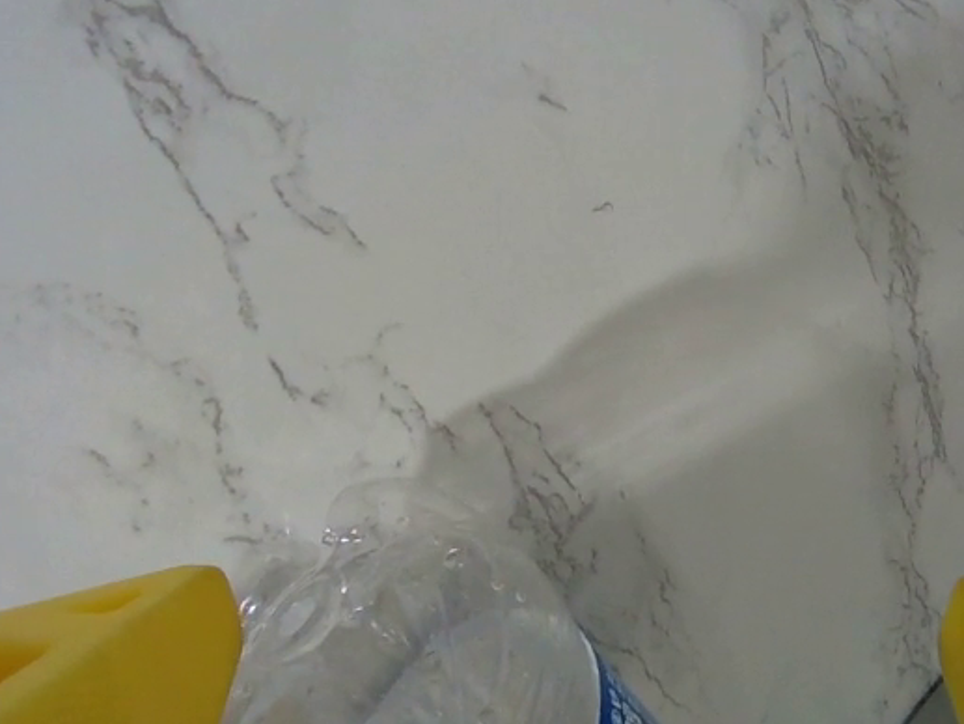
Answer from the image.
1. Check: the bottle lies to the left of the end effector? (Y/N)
Y
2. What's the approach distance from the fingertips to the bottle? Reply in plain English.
About 2.9 cm.
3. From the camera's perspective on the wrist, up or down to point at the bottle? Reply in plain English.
It's down.
